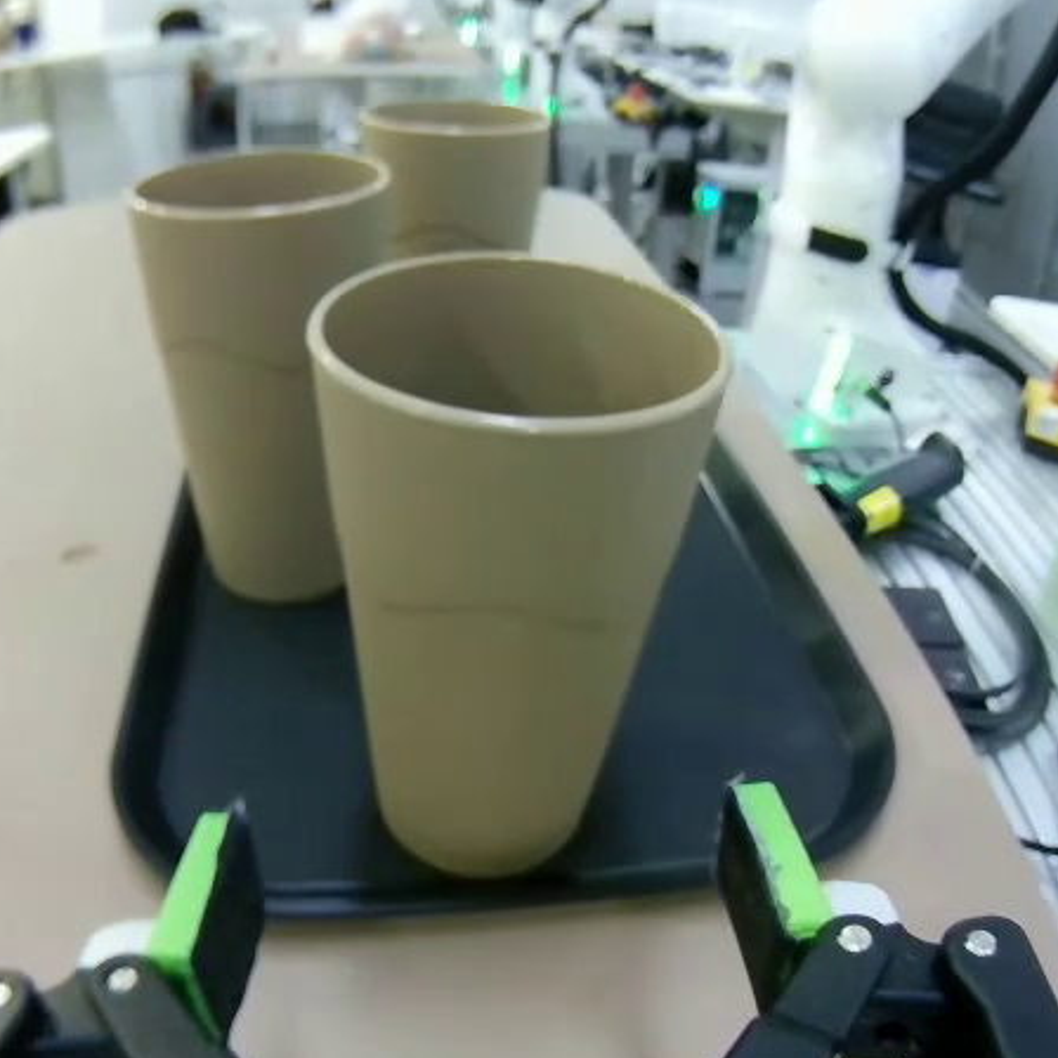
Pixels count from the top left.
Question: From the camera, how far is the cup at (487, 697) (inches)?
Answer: ~7.3in

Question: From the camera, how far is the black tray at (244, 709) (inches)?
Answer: ~11.6in

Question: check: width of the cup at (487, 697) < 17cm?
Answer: Yes

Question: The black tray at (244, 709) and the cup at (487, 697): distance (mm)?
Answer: ~133mm

